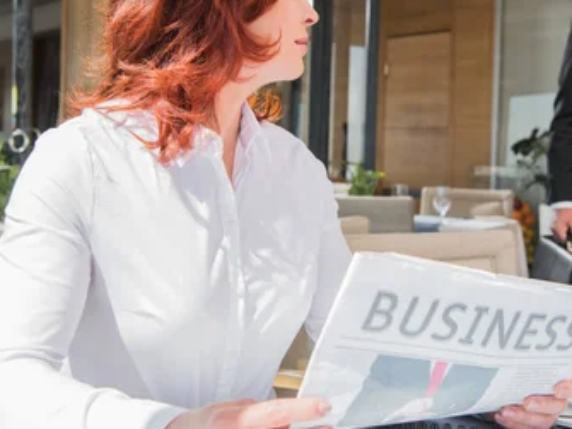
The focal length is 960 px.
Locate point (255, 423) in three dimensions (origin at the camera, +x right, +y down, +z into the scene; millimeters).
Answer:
(-23, 160, 753)

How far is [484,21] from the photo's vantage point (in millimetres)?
7528

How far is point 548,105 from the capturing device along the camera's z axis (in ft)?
23.0

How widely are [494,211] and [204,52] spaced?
14.1 feet

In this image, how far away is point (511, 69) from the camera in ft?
24.1

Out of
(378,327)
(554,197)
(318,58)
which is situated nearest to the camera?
(378,327)

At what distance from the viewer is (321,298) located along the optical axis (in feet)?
4.21

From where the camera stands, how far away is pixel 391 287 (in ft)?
2.40

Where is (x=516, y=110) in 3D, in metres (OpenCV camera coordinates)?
(1.78, -0.80, 7.31)

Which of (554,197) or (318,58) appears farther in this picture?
(318,58)

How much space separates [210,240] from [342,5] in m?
5.65

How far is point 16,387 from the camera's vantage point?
0.86m

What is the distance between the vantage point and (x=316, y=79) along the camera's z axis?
20.8ft

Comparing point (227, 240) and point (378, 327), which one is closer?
point (378, 327)

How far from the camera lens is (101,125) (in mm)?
1072

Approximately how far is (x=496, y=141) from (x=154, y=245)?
6708 mm

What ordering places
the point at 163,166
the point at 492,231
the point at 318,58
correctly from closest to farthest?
the point at 163,166 < the point at 492,231 < the point at 318,58

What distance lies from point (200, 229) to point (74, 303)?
0.17 m

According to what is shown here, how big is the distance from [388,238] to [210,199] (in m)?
0.74

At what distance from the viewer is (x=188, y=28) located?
3.59 feet

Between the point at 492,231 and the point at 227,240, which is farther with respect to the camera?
the point at 492,231

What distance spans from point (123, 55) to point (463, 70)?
6.85 metres

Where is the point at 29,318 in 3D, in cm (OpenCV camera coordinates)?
(-23, 9, 90)
